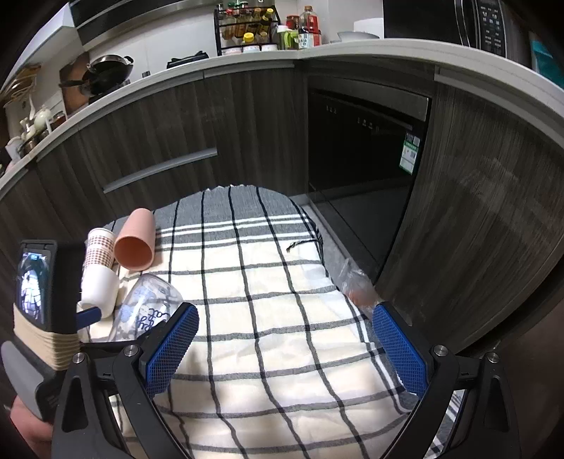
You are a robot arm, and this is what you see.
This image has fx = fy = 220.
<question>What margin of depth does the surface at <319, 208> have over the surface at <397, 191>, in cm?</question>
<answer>57.9 centimeters</answer>
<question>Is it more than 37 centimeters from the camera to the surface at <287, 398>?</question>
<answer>No</answer>
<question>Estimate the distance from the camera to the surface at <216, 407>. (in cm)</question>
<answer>17.6 centimeters</answer>
